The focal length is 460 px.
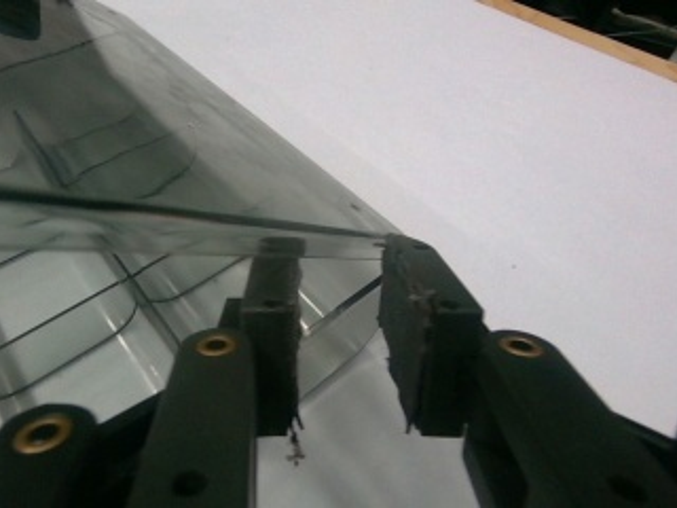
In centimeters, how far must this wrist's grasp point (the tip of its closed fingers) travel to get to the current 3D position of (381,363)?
6.4

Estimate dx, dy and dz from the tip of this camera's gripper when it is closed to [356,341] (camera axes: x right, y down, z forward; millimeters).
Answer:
(8, 25, 56)

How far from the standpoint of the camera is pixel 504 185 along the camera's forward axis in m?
0.233

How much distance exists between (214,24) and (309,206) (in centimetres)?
19.4

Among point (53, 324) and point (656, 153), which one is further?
point (656, 153)

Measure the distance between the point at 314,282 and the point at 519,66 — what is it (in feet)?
0.731

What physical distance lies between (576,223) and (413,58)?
15.6 cm

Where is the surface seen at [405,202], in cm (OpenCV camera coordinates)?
(3.1, -2.4, 21.9)

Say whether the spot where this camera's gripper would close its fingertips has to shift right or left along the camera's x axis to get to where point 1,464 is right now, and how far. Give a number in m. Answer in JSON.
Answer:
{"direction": "left", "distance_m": 0.037}

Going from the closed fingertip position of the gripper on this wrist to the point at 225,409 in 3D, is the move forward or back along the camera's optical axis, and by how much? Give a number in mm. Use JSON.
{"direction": "back", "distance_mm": 56}

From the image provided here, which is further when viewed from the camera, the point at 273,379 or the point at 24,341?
the point at 24,341

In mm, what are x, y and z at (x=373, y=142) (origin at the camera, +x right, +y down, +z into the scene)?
(18, -59, 246)

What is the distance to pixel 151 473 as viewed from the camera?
0.157ft

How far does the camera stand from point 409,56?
31.0 centimetres

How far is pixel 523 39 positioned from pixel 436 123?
13.4 centimetres

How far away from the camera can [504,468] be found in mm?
68

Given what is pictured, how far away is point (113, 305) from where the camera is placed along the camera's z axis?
0.167 m

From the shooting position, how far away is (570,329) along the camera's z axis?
0.183 meters

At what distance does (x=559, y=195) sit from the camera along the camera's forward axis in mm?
232

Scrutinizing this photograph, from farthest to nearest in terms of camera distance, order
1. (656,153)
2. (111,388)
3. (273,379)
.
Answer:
1. (656,153)
2. (111,388)
3. (273,379)

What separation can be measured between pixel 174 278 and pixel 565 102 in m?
0.248

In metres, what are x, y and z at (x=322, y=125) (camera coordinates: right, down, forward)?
(-0.009, -0.070, 0.252)

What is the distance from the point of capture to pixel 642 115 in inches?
11.15

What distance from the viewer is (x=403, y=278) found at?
0.088 metres

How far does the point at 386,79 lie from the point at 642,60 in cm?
21.3

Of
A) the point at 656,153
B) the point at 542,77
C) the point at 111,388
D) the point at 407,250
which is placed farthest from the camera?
the point at 542,77

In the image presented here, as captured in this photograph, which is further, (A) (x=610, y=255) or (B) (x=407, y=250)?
(A) (x=610, y=255)
